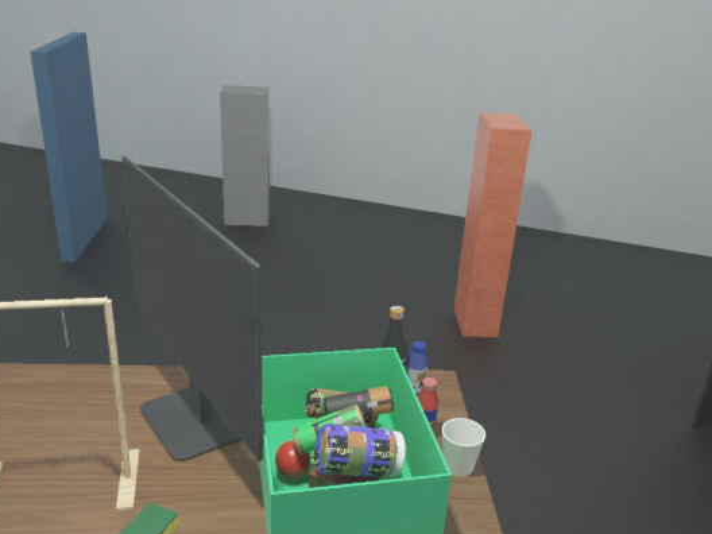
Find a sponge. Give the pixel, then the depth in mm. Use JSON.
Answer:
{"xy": [146, 531], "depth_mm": 1218}

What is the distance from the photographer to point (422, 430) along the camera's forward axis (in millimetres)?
1322

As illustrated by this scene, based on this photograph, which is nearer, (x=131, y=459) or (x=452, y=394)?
(x=131, y=459)

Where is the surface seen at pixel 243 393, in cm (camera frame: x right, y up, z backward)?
(-19.7, -22.2, -124.8)

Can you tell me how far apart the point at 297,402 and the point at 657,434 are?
161.1 centimetres

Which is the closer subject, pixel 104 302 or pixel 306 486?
pixel 104 302

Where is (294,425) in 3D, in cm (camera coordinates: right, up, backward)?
(-13.3, -34.4, -153.7)

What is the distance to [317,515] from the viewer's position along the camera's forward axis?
1157 millimetres

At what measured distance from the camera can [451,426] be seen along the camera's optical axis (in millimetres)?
1443

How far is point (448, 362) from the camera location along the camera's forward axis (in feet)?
9.536

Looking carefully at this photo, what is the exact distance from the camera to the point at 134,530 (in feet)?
4.001

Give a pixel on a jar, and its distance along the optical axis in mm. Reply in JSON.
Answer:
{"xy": [359, 451], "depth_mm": 1208}

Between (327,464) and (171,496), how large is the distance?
0.342 meters

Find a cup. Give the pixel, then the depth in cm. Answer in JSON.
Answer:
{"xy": [461, 455], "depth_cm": 138.4}

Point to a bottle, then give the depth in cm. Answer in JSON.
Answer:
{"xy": [417, 366], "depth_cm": 161.5}

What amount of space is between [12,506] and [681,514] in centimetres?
189.7

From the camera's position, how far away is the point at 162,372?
169.6 centimetres

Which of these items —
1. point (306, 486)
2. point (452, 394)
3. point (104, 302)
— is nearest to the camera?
point (104, 302)

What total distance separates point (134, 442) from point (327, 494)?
1.716 ft

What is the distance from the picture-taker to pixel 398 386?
4.892 feet

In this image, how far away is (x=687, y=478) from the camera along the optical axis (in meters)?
2.336
